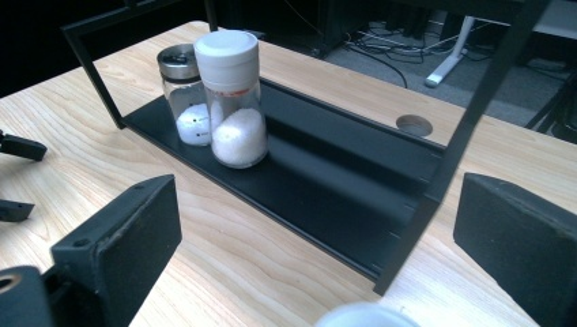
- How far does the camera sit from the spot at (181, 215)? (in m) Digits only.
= 0.311
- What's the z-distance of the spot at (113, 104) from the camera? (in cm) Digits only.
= 38.5
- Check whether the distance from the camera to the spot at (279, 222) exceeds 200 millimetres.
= Yes.
